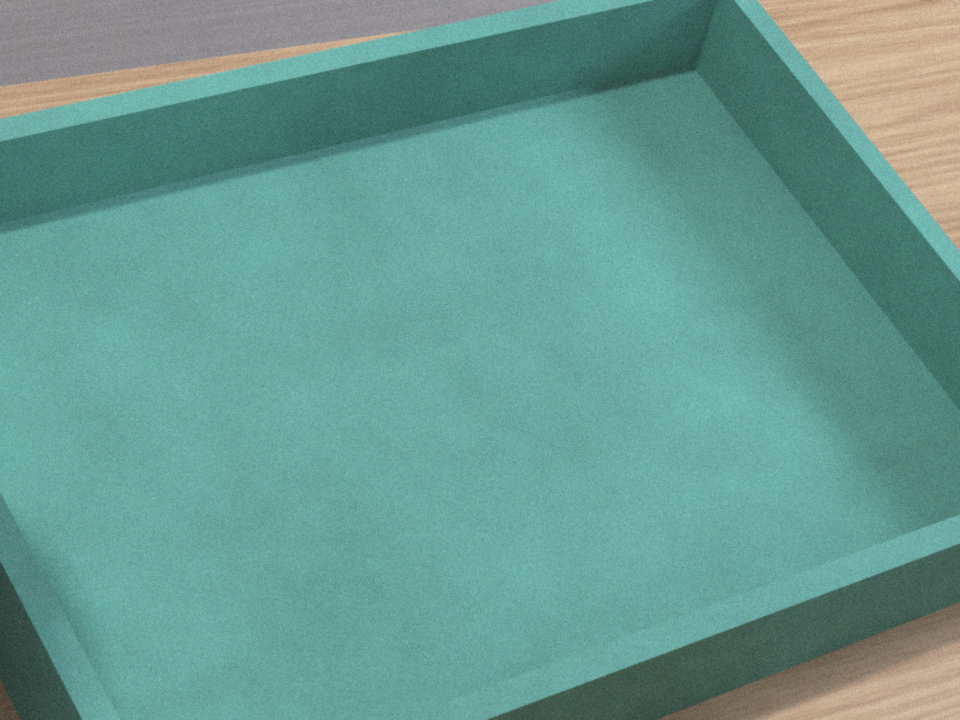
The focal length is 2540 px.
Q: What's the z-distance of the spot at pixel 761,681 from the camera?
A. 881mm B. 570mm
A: B
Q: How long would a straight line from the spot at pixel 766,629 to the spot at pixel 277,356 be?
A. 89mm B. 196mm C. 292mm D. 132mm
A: D
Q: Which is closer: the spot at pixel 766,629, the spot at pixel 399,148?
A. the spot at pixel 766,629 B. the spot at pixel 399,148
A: A
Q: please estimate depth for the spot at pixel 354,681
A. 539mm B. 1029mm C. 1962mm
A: A
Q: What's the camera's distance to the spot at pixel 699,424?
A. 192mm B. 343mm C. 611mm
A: C
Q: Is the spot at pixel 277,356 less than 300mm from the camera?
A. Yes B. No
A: B
